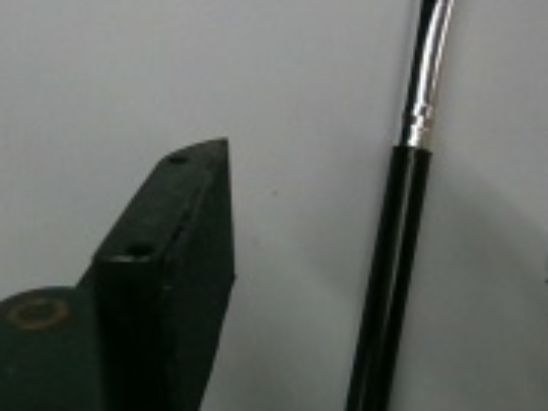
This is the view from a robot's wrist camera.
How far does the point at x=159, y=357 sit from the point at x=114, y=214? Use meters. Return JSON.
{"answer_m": 0.061}

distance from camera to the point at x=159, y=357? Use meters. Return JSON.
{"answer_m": 0.070}

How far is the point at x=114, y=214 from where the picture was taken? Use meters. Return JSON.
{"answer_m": 0.127}

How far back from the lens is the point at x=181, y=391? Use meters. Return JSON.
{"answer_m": 0.073}

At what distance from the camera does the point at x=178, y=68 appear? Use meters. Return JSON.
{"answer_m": 0.130}

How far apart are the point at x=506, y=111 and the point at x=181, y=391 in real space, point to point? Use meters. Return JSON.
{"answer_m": 0.084}

